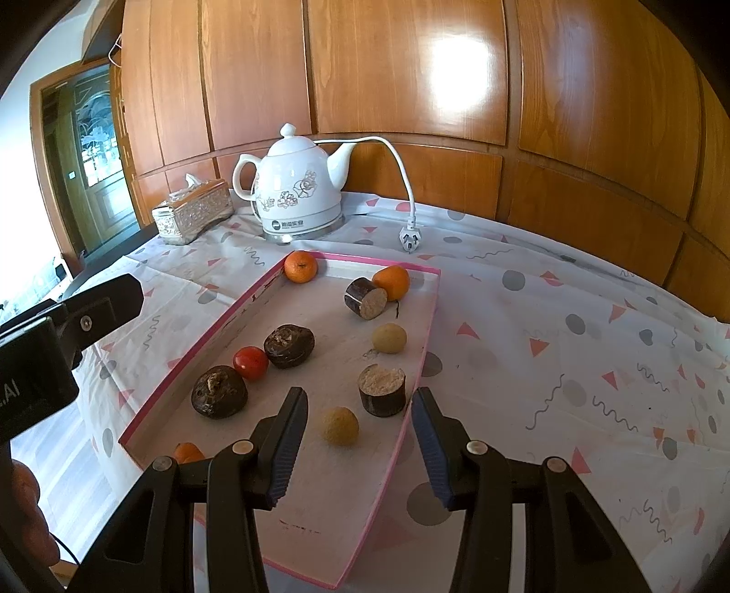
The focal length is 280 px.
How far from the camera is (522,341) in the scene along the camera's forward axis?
0.833 ft

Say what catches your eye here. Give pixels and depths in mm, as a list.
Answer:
- silver tissue box (191,212): 499 mm
- pink-rimmed shallow tray (228,339): 261 mm
- white floral electric kettle (299,191): 397 mm
- carrot (188,453): 152 mm
- red tomato (250,362): 216 mm

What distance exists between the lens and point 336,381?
22.6 cm

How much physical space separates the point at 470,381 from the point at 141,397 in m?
0.31

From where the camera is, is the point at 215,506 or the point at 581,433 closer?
the point at 215,506

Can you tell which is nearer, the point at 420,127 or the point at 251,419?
the point at 251,419

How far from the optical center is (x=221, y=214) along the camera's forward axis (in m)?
0.58

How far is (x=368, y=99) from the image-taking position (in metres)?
0.40

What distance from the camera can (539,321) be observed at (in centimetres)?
27.5

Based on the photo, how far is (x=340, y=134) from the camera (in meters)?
0.47

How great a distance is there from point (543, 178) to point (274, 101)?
22.46 inches

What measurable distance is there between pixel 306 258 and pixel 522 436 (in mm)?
287

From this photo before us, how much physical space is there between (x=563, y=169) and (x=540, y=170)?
4.3 centimetres

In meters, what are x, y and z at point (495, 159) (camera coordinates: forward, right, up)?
(0.371, 0.230, 0.264)

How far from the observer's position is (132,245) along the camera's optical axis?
1.951 ft

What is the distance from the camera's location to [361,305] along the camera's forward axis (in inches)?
10.34

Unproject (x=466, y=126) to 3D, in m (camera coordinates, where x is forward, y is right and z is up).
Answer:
(0.358, 0.180, 0.317)

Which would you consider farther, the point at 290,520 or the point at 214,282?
the point at 214,282
